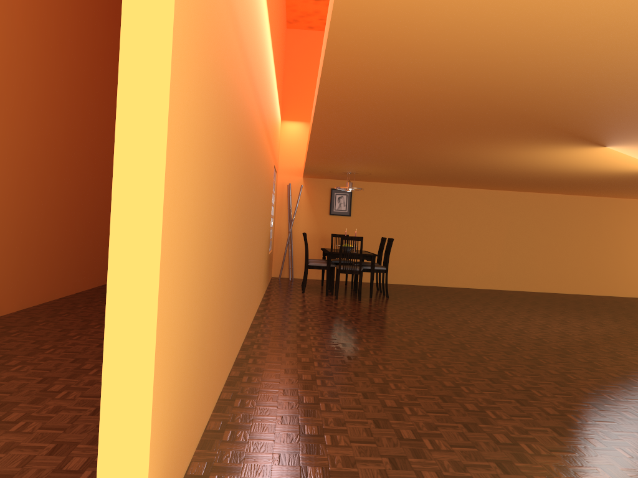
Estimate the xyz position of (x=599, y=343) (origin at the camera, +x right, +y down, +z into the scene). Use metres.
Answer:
(2.50, 0.93, 4.94)

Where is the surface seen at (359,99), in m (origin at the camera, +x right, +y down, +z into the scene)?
(0.26, -0.89, 3.55)

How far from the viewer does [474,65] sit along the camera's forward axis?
2688 millimetres

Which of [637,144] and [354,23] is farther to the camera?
[637,144]

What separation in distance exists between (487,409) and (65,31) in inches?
201

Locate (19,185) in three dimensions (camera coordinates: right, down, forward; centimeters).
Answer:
(-254, -45, 467)

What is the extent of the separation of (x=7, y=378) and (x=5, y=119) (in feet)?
7.98

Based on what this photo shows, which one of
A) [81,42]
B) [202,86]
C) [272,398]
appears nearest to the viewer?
[202,86]

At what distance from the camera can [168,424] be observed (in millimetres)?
1579

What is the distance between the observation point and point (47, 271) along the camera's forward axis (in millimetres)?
5306

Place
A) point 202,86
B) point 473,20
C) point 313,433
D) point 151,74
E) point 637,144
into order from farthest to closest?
point 637,144 → point 313,433 → point 473,20 → point 202,86 → point 151,74

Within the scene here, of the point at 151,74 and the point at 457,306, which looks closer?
the point at 151,74

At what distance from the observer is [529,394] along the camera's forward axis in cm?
315

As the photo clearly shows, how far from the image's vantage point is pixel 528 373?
12.0 feet

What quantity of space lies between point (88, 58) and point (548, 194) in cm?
747

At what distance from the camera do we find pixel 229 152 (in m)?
2.60

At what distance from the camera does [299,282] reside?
8.76m

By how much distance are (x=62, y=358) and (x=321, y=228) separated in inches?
249

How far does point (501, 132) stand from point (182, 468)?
3.51 m

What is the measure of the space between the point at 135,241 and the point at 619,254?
10.0 m

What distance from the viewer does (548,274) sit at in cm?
957

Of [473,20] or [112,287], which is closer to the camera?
[112,287]

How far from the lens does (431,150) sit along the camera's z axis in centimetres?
551
